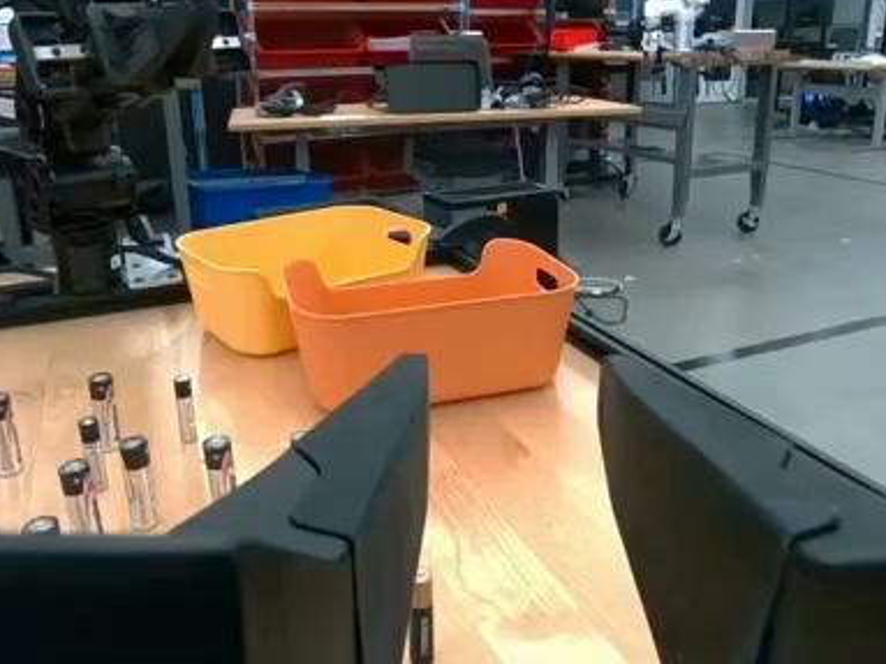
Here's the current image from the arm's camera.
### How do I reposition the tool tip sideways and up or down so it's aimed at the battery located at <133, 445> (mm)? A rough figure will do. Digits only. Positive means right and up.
(-173, -171)

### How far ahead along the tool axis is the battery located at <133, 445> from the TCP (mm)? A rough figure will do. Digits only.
228

